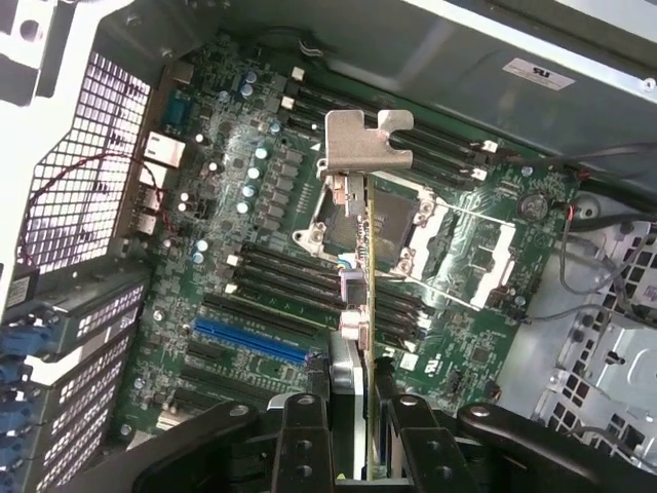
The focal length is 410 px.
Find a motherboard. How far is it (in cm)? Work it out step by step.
Pixel: (247, 243)
Edge pixels: (135, 218), (505, 356)
Size in the image = √((505 - 135)² + (356 - 218)²) = 395 px
Physical size ≈ 30.1 cm
Depth = focal length · physical size / size in the image = 410 · 30.1 / 395 = 31.2 cm
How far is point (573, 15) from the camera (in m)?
0.144
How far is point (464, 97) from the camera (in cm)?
25.3
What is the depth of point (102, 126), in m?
0.210
